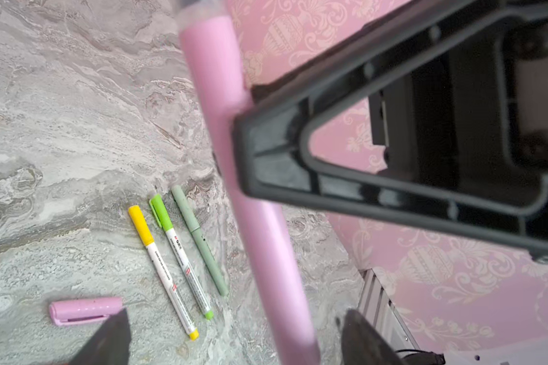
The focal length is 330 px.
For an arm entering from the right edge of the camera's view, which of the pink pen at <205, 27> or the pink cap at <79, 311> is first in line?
the pink pen

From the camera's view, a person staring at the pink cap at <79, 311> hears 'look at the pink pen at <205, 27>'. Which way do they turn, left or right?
right

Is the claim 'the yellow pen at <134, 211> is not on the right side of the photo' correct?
yes

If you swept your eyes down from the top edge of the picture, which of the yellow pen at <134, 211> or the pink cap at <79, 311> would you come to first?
the yellow pen

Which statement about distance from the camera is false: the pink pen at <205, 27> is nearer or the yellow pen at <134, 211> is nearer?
the yellow pen is nearer

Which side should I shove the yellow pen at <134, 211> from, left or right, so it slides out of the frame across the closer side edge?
right

